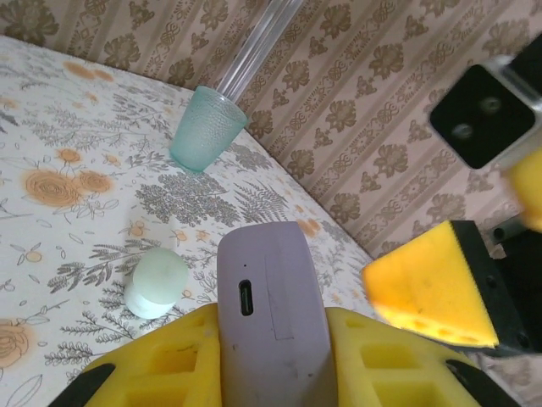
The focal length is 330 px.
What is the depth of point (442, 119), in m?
0.17
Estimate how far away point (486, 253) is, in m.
0.16
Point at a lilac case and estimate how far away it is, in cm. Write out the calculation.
Location: (275, 343)
Edges: (218, 318), (324, 313)
Size in the image = sqrt((324 - 218)**2 + (318 - 313)**2) = 106 px
Actual size ~ 2.4 cm
Distance = focal length * actual size / size in the image = 330 * 2.4 / 106 = 7.5 cm
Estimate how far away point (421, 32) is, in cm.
61.3
